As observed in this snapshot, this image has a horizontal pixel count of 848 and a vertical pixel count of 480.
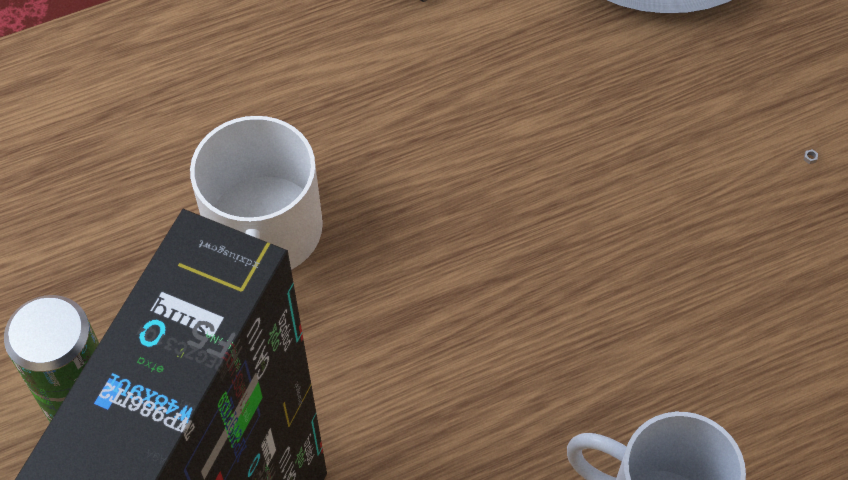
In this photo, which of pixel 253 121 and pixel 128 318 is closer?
pixel 128 318

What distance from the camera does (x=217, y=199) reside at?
1.080m

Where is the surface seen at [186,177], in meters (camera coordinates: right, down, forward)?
(-0.184, -0.048, 1.097)

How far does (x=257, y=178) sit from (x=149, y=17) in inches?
7.43

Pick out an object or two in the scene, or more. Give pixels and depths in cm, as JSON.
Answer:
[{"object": "mug", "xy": [260, 183], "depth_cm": 108.9}]

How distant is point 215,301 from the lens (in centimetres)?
68.6

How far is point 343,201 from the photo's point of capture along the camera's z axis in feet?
3.561

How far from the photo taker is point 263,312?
70.0 centimetres

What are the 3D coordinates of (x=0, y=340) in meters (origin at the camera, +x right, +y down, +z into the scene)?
(-0.308, 0.073, 1.028)

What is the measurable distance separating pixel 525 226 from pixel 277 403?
0.343 metres

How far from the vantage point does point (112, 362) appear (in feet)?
2.197

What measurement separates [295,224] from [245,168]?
9.2 centimetres

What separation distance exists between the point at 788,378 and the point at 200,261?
1.623ft

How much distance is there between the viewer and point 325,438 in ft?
3.248

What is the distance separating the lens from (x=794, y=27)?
3.830ft

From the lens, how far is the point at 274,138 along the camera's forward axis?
1043 mm

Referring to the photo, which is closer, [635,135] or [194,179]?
[194,179]

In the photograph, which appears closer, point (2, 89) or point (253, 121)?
point (253, 121)
